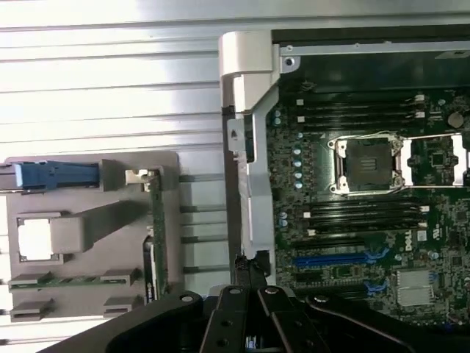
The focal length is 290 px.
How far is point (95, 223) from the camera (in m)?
0.25
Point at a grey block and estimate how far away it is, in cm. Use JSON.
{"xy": [28, 310], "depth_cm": 34.4}
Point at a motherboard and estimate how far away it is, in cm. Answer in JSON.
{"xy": [368, 165], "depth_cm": 36.1}
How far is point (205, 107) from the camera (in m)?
0.37
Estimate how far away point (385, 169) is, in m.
0.36
